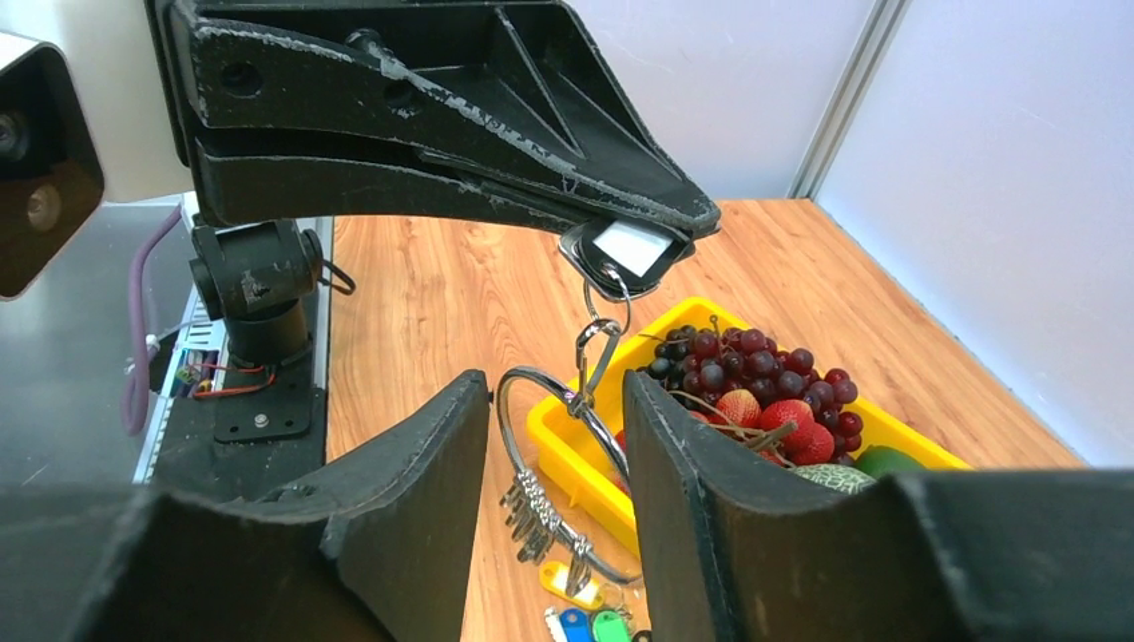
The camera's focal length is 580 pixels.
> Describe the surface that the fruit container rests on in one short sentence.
It rests on a light brown tabletop with a wood-grain look.
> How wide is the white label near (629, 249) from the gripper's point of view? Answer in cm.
Approximately 1.4 centimeters
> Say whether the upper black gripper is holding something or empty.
Holding a tag
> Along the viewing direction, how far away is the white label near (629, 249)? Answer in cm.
Approximately 14.3 centimeters
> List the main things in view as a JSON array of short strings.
["black robot grippers", "metal key ring with keys", "black key tag", "yellow tray", "dark grapes", "red fruit", "colourful key tags", "purple cable"]
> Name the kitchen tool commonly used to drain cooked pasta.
A colander
